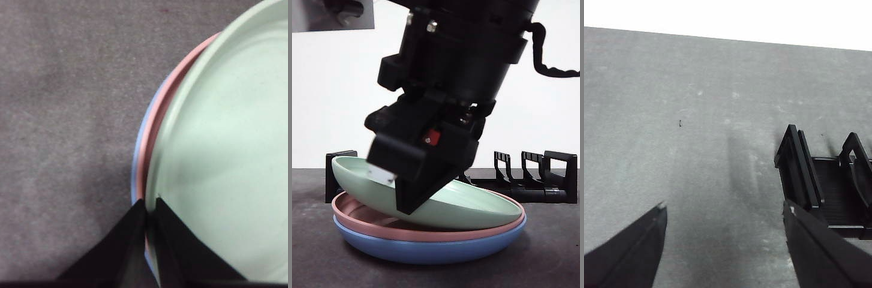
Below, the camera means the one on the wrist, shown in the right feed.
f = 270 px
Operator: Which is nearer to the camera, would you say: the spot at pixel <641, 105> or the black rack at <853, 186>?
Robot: the black rack at <853, 186>
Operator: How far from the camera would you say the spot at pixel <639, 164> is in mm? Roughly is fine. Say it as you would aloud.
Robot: three hundred seventy-six millimetres
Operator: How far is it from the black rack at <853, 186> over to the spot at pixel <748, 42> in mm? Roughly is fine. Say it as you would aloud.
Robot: four hundred thirteen millimetres
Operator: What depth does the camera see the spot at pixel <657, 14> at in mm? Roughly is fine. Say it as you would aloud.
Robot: five hundred ninety-one millimetres
